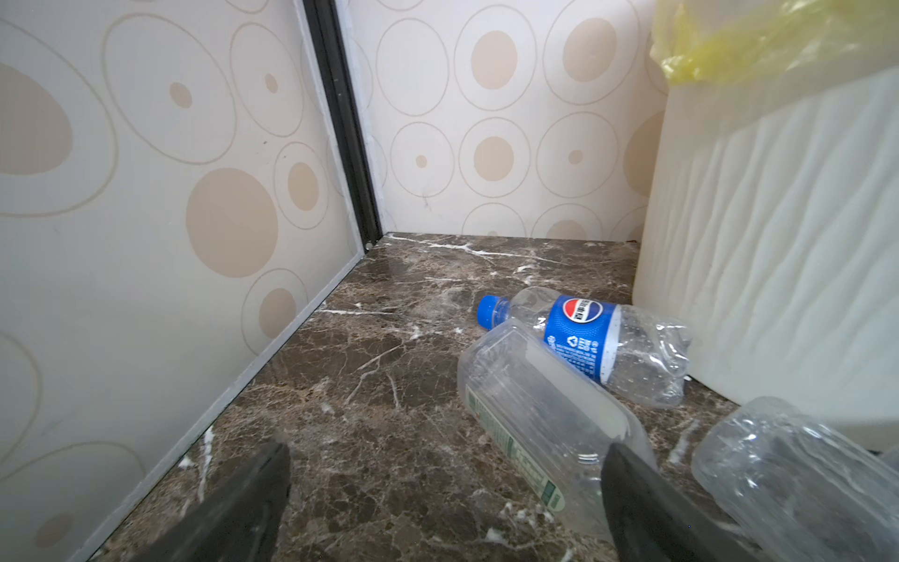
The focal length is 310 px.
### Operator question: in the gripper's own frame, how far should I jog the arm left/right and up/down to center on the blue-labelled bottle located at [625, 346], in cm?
right by 12.2cm / down by 4.2cm

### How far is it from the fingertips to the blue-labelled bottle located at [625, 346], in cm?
16.6cm

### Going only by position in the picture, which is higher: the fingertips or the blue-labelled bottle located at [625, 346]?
the blue-labelled bottle located at [625, 346]

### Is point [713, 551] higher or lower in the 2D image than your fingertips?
lower

